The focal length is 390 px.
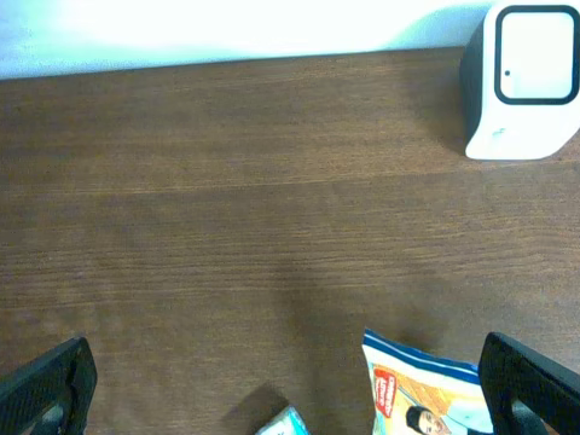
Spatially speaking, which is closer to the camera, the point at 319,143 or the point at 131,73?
the point at 319,143

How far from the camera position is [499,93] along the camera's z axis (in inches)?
13.38

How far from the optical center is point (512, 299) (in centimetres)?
35.6

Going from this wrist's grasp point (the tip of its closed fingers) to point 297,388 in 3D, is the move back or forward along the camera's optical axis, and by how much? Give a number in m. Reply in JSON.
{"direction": "forward", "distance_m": 0.243}

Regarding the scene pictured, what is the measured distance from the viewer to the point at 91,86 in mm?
430

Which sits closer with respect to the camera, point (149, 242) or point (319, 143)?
point (149, 242)

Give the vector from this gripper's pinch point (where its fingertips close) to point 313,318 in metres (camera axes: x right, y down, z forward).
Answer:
(0.022, 0.057, 0.259)

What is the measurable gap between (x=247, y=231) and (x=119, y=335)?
0.490ft

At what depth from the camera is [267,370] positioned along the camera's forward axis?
0.342 m

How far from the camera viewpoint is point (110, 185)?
15.60 inches

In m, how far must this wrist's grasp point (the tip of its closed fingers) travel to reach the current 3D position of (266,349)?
0.267

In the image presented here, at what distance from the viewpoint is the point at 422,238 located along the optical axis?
37.4 cm

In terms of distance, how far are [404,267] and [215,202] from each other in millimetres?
192

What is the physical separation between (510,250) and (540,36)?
191mm

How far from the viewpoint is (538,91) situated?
0.339 meters

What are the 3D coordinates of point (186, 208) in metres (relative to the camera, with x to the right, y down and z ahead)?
(-0.102, -0.009, 0.388)

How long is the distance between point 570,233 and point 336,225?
225 mm

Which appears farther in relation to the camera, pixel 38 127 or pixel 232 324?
pixel 38 127

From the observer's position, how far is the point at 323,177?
394mm

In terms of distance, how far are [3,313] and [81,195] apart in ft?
0.426

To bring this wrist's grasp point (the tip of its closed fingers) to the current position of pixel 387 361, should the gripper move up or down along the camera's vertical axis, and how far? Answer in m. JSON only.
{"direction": "down", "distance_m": 0.064}

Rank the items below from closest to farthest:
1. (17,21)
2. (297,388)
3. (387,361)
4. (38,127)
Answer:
(387,361) < (297,388) < (17,21) < (38,127)

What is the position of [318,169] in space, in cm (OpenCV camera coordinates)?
(2.9, -4.8, 39.6)

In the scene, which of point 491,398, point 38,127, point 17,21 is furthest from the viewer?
point 38,127

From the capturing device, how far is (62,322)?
0.358 metres

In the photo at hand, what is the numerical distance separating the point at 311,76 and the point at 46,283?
338 mm

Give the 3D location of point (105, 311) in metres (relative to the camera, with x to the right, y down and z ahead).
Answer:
(-0.170, 0.086, 0.360)
